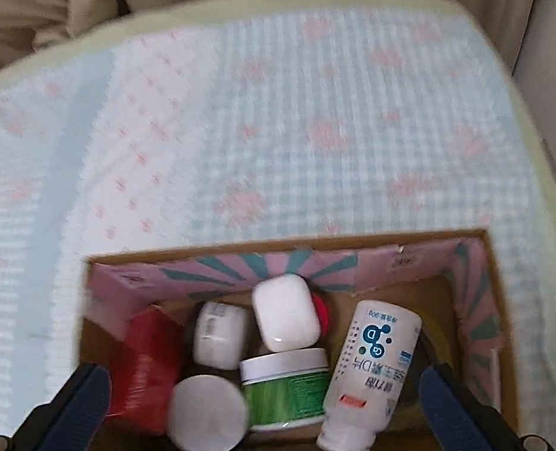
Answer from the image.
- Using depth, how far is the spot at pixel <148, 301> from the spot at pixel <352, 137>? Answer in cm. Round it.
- That's roughly 26 cm.
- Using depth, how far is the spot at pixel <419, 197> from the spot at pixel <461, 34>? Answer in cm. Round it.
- That's roughly 30 cm.
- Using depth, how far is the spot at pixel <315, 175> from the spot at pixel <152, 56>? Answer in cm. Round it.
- That's roughly 32 cm.
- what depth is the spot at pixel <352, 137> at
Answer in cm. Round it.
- Around 38 cm.
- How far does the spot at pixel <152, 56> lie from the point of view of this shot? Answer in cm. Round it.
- Estimated at 48 cm.
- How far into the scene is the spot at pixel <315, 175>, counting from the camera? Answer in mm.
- It's about 366 mm away.
